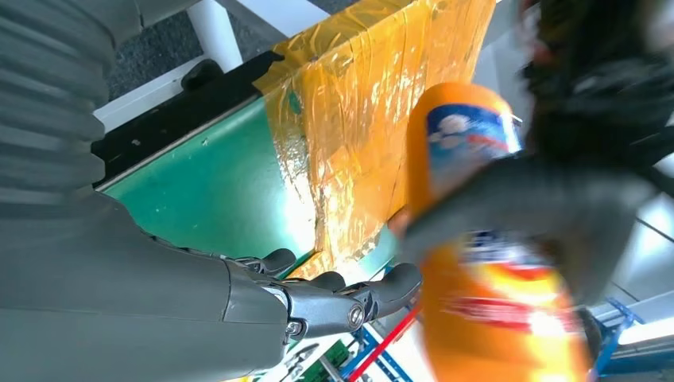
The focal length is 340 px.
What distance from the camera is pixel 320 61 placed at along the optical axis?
0.191 m

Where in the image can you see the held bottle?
(485, 247)
